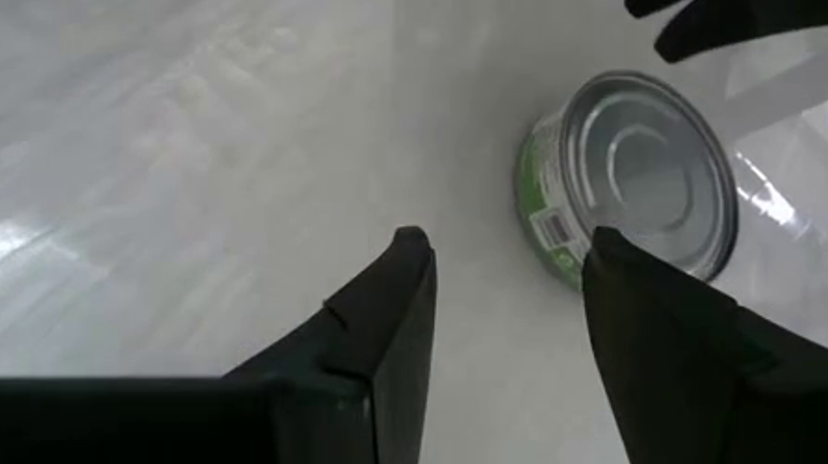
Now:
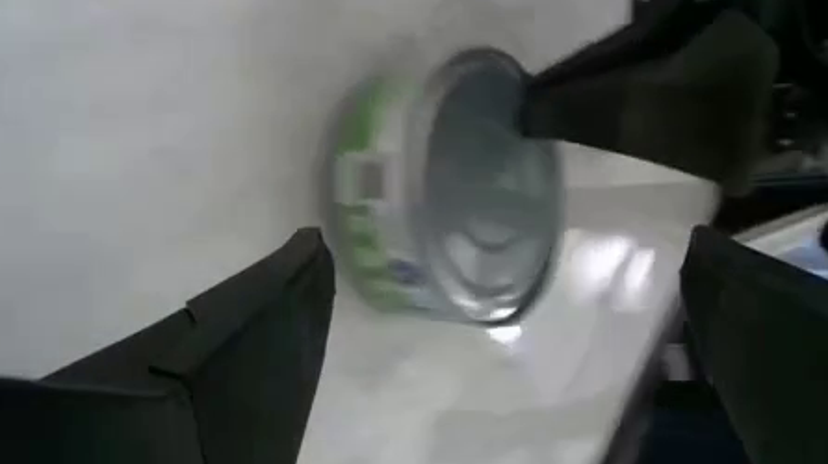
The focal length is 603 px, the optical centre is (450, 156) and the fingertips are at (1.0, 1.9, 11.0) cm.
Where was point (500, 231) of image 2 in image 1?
[673, 208]
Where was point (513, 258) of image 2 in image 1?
[697, 226]
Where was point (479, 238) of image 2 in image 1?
[659, 223]
